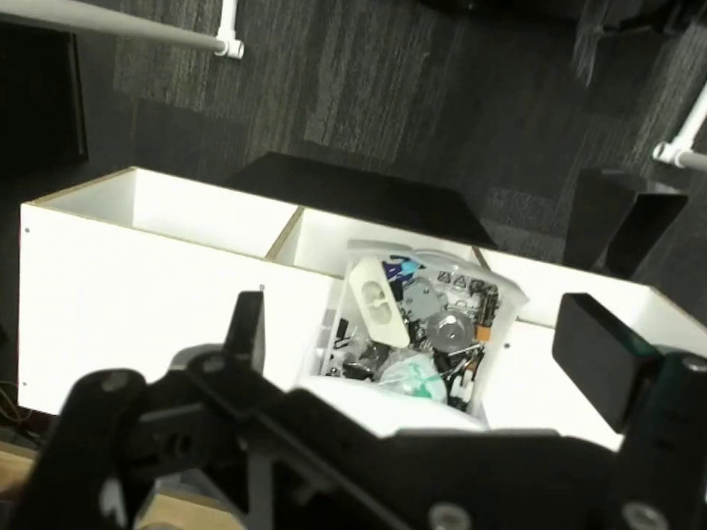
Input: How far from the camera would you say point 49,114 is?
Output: Approximately 124.0 cm
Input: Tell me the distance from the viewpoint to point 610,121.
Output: Approximately 131.7 cm
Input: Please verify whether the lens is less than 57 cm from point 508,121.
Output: No
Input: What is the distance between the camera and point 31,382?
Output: Approximately 70.6 cm
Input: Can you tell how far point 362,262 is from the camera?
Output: Approximately 49.3 cm
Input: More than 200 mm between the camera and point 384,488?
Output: No
